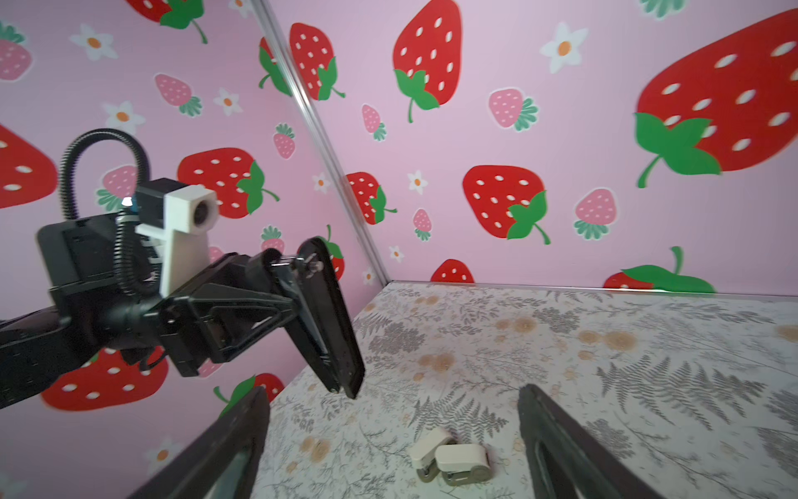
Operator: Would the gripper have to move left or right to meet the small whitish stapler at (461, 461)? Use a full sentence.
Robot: To bring the tool in line with the small whitish stapler at (461, 461), nudge it right.
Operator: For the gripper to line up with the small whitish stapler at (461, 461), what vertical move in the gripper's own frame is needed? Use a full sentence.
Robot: The TCP, moving up or down in the tool frame to center on the small whitish stapler at (461, 461), needs to go 29.9 cm down.
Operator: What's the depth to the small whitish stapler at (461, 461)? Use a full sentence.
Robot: Seen from the camera, the small whitish stapler at (461, 461) lies at a depth of 34.9 cm.
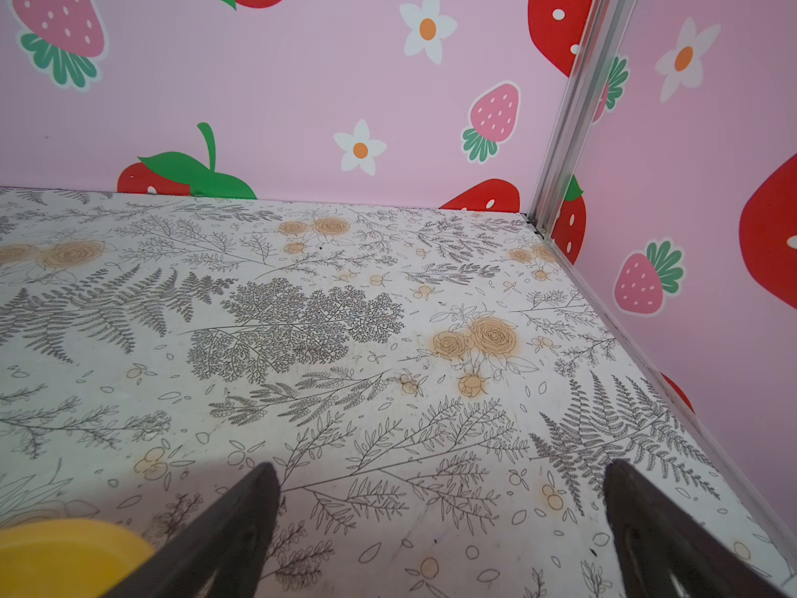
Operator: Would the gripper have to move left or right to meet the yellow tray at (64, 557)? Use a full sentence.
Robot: To bring the tool in line with the yellow tray, nudge it left.
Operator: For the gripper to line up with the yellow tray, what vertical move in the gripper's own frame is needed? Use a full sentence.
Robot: The TCP, moving up or down in the tool frame to center on the yellow tray, needs to go 2.8 cm down.
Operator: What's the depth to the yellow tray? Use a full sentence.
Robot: Seen from the camera, the yellow tray lies at a depth of 10.3 cm.
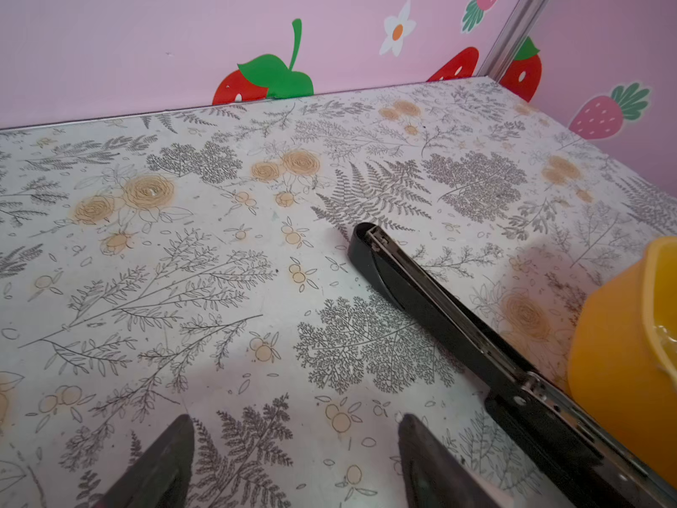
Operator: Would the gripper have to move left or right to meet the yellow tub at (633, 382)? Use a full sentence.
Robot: To bring the tool in line with the yellow tub, nudge it right.
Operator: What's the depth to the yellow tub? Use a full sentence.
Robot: Seen from the camera, the yellow tub lies at a depth of 15.5 cm.
